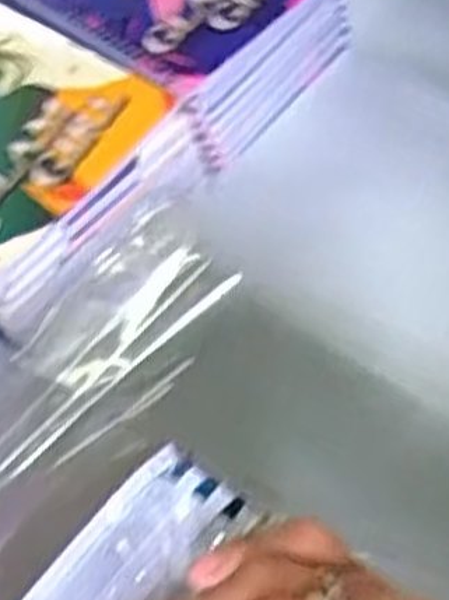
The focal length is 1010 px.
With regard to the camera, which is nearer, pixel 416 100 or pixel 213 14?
pixel 213 14

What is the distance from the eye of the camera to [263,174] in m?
0.637

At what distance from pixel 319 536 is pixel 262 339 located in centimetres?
27.2

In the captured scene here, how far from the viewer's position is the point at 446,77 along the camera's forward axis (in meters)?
0.673

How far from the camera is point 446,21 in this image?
68.7 cm

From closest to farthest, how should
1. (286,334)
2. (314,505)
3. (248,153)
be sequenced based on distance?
(314,505) < (286,334) < (248,153)

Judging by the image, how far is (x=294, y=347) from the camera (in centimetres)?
57.0

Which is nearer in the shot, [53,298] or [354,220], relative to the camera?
[53,298]

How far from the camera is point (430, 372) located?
0.555 meters

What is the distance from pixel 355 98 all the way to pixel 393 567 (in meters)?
0.310

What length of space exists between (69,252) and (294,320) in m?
0.134

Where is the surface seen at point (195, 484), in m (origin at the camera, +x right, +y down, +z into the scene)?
(-0.009, 0.056, 0.324)

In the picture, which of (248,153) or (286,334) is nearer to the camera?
(286,334)

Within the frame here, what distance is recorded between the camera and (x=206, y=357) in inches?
22.22

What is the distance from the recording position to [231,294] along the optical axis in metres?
0.585

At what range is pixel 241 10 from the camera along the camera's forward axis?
60.2 centimetres

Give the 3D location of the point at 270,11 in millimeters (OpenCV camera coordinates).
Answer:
(28, -174, 599)

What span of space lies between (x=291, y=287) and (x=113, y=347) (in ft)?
0.352

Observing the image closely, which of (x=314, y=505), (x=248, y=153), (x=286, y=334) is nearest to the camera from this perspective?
(x=314, y=505)

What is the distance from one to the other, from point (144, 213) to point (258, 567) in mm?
303

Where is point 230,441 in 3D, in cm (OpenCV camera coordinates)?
(0.3, 7.1, 53.7)

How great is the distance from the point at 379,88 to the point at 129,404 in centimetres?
27.6

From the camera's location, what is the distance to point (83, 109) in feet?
1.837
